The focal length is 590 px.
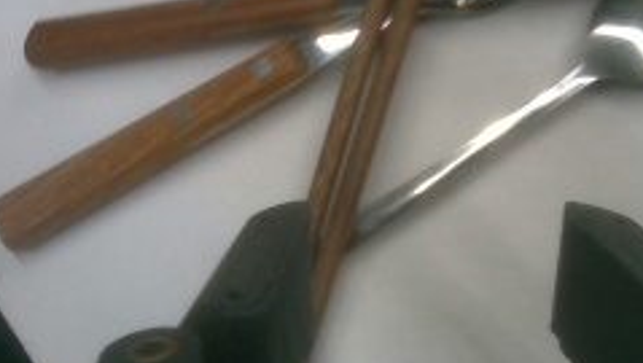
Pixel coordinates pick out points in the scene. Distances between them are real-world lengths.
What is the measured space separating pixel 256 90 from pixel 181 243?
4.8 cm

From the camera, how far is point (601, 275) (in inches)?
3.23

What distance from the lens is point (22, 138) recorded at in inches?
7.62

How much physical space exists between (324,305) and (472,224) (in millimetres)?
45

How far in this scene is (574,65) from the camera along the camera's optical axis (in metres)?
0.163

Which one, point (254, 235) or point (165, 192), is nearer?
point (254, 235)

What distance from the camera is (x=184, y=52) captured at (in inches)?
7.54

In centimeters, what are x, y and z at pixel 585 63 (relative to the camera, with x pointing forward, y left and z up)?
(16.2, -7.6, 3.4)

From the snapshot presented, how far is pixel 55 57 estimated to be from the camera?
0.191m

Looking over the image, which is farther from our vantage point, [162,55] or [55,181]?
[162,55]

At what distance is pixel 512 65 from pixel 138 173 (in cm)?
11.1

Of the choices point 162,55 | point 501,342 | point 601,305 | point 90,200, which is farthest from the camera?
point 162,55

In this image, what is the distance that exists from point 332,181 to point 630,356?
0.324 feet

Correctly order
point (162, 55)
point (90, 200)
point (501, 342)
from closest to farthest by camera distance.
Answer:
point (501, 342) → point (90, 200) → point (162, 55)

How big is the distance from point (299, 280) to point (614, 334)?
46 mm

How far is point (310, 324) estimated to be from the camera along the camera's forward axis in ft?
0.321

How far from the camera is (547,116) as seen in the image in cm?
15.9

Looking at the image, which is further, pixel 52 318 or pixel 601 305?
pixel 52 318

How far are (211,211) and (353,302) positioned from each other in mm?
49

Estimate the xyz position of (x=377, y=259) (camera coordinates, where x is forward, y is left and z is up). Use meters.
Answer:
(0.156, -0.015, -0.021)

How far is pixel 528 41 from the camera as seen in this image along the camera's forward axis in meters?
0.168

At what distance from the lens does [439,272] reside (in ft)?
0.495

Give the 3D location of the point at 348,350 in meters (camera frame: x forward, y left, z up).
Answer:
(0.149, -0.007, -0.044)
